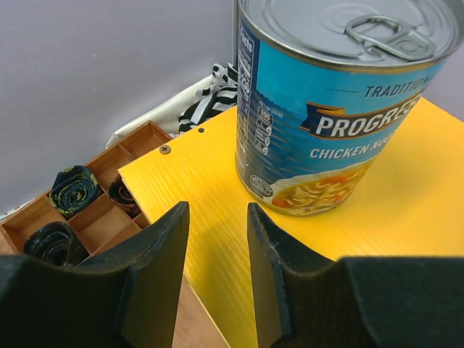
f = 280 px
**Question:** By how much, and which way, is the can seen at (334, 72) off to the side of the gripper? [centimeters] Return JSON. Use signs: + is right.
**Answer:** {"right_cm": 4.0}

